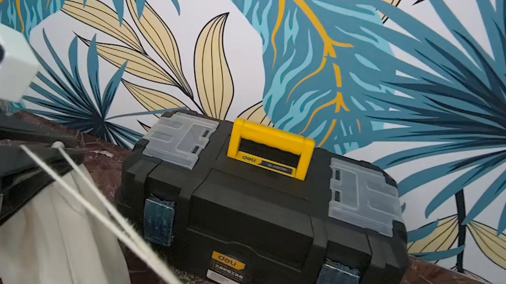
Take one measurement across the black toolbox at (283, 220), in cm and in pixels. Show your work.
True span ≈ 39.2 cm
Edges: (126, 159), (406, 269)
Apparent span = √((406 − 126)² + (269 − 159)²) = 301 px
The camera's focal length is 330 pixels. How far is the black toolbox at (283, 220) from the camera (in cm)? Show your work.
Distance from the camera = focal length × true span ÷ apparent span = 330 × 39.2 ÷ 301 = 43.0 cm
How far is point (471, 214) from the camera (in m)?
0.592
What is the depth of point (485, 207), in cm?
57.9
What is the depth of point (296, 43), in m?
0.566
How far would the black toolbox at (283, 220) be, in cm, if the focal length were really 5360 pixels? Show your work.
Distance from the camera = focal length × true span ÷ apparent span = 5360 × 39.2 ÷ 301 = 698.0 cm
